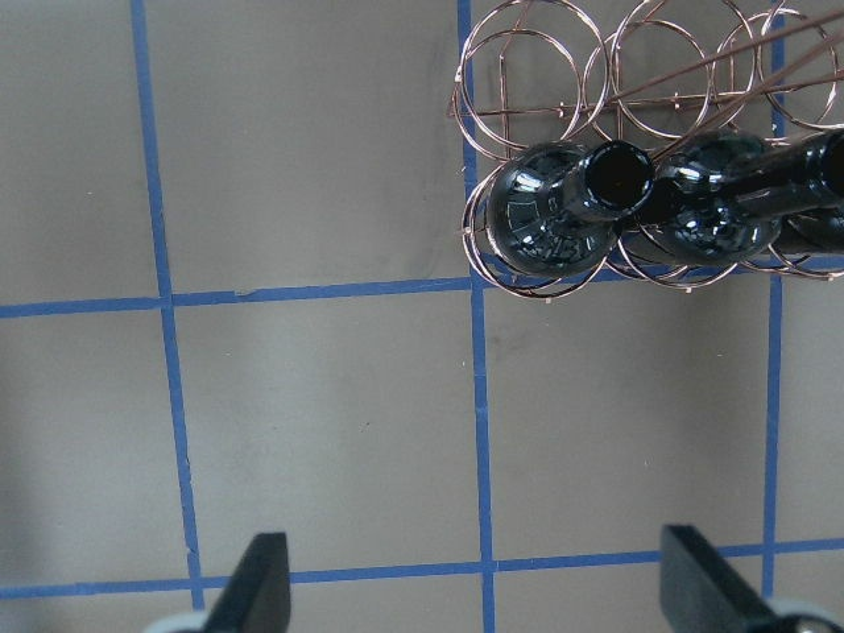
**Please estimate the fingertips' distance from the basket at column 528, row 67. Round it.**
39 centimeters.

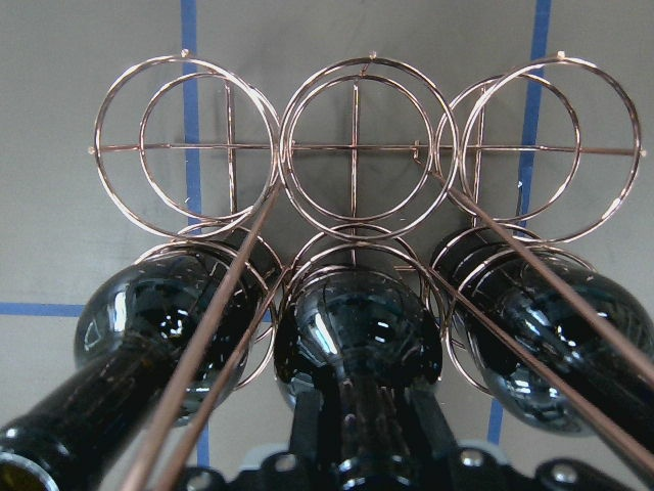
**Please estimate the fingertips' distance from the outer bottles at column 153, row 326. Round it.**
8 centimeters.

